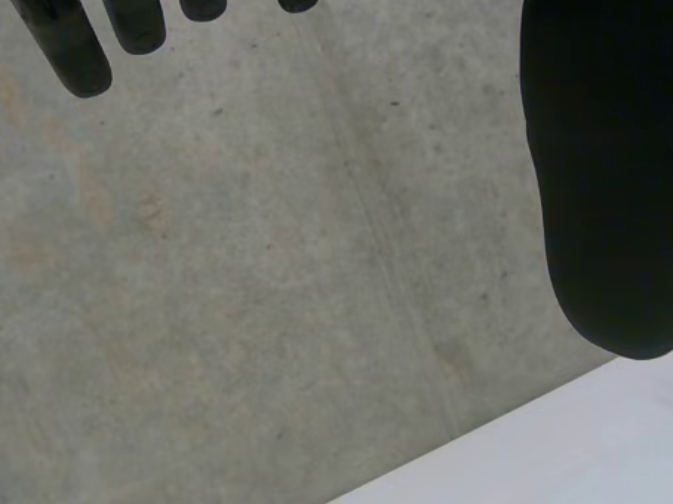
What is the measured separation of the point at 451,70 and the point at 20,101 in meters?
0.517

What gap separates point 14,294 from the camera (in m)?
0.638

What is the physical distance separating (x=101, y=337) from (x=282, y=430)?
9.46 inches

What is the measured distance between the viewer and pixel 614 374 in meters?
0.767

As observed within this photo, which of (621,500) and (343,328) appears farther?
(343,328)

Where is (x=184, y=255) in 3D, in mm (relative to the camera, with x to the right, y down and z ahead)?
(-178, 4, 676)

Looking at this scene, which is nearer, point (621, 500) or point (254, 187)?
point (621, 500)

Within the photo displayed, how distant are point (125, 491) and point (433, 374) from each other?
39.5 centimetres

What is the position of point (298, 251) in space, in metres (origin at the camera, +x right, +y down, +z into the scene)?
(-0.046, -0.001, 0.706)

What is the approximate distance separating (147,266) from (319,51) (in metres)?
0.330

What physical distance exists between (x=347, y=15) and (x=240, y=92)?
0.166m

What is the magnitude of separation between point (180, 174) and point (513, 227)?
0.429 metres

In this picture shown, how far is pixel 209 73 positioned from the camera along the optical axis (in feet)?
2.215

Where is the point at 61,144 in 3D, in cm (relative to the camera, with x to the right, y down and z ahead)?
(-31.1, -12.2, 64.2)

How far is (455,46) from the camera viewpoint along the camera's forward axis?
2.437 ft

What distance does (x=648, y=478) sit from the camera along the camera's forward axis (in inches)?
22.30

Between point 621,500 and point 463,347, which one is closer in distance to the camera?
point 621,500

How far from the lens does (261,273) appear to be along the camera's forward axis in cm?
69.7

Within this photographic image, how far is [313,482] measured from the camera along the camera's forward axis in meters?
0.720

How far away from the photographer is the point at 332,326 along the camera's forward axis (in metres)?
0.719

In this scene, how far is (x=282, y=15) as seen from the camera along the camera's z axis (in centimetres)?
69.1
